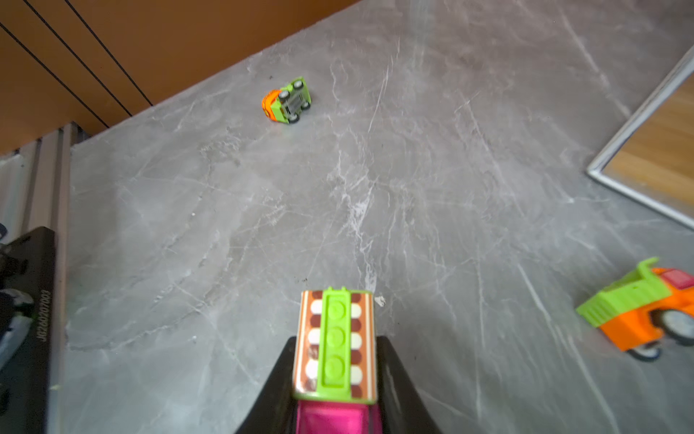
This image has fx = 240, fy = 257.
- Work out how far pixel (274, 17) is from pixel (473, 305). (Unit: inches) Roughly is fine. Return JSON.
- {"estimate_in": 19}
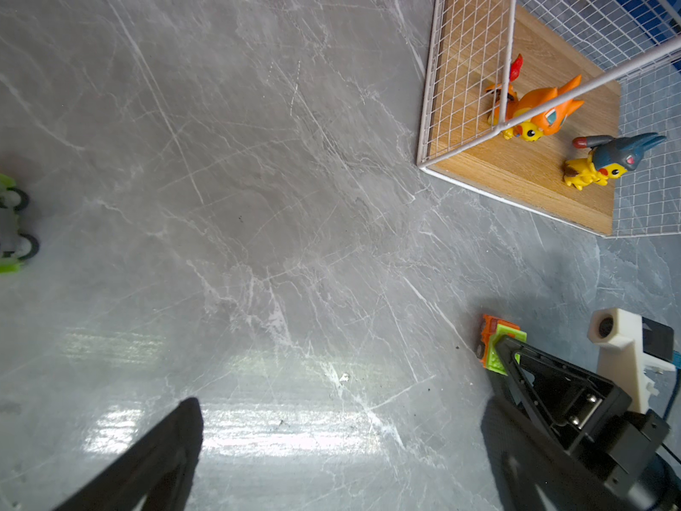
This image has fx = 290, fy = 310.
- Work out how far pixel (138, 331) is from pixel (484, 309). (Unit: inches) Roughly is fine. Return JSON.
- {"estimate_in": 11}
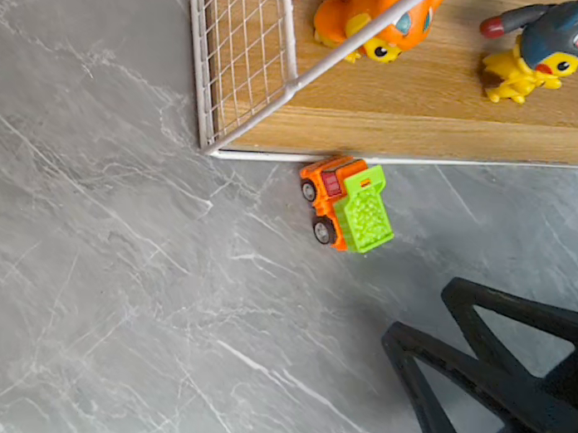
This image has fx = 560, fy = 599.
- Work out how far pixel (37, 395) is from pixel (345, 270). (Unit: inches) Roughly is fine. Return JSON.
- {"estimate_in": 7}
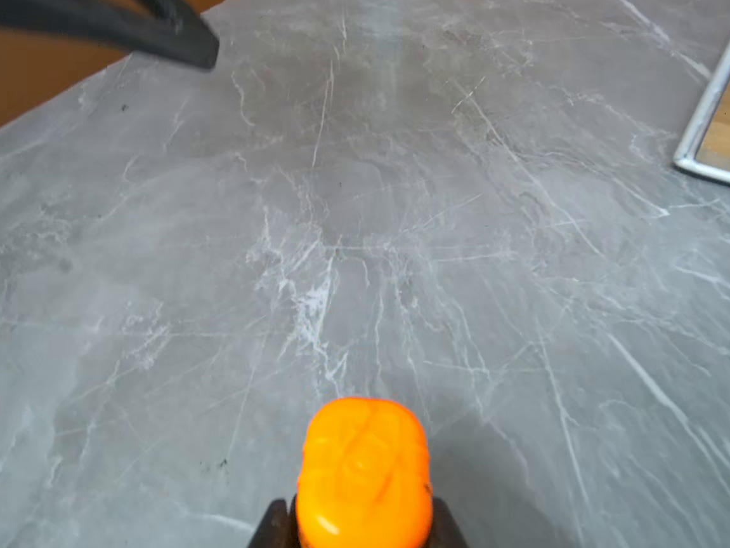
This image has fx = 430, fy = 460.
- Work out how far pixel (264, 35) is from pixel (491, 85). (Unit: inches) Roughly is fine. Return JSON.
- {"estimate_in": 8}
